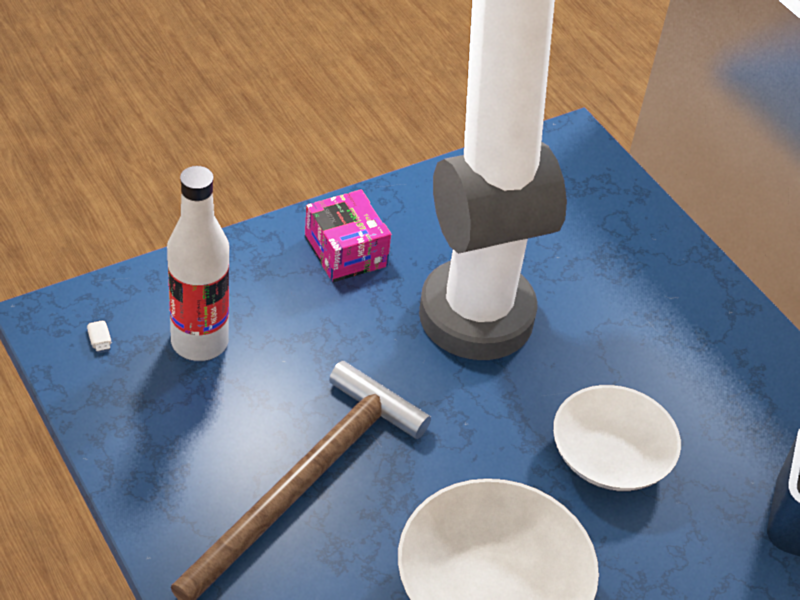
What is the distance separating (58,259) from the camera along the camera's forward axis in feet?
9.456

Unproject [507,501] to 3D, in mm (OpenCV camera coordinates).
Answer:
(102, 192, 1411)

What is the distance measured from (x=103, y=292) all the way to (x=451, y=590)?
19.95 inches

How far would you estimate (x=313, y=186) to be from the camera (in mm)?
3084

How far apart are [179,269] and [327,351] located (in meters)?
0.200

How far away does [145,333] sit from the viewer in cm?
155.2

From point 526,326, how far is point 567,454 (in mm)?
156

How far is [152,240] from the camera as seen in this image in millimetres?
2939

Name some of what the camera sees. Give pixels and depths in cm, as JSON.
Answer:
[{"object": "plug", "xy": [99, 336], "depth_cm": 153.1}, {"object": "bowl", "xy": [616, 437], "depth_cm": 150.8}]

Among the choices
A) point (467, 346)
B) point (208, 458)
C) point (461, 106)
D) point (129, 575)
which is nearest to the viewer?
point (129, 575)

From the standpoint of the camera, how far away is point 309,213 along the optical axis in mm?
1628

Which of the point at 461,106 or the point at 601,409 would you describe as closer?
the point at 601,409

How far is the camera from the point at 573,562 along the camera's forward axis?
1376mm

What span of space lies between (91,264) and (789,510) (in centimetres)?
179.1

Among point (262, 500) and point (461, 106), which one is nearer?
point (262, 500)

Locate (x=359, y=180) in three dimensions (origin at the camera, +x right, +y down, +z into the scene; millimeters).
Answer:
(-85, -251, 3108)

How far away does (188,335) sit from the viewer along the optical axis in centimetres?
150.6

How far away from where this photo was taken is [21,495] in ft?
8.231
